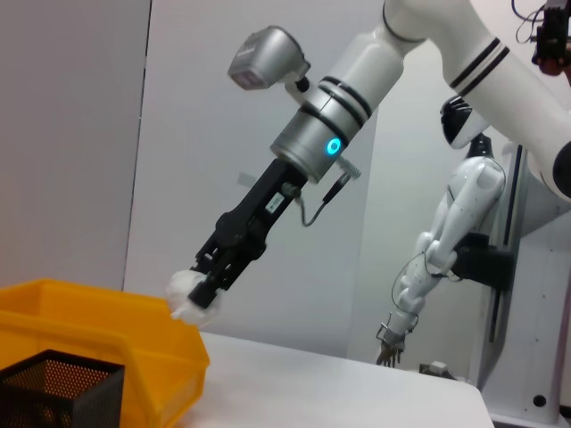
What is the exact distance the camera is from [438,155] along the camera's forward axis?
2.672 meters

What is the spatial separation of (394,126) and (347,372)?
2051 millimetres

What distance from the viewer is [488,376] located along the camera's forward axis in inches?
82.34

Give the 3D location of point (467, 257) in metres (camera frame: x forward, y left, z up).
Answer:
(2.064, -0.708, -0.155)

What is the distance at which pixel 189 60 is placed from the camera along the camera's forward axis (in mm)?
919

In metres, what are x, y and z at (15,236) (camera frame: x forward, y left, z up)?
(0.667, 0.320, -0.025)

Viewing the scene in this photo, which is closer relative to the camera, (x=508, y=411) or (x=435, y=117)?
(x=508, y=411)

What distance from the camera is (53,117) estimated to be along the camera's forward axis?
70.5 centimetres

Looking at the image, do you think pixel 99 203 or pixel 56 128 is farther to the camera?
pixel 99 203

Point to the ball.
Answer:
(189, 297)

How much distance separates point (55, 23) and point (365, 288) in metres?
2.264

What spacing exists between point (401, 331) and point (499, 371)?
40.5cm

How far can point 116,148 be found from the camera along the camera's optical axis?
87.5cm

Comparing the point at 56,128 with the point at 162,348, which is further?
the point at 56,128

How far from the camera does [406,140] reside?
268.3 cm

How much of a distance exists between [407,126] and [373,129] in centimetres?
186.6

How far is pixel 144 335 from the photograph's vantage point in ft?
2.010

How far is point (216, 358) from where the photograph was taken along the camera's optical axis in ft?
2.603
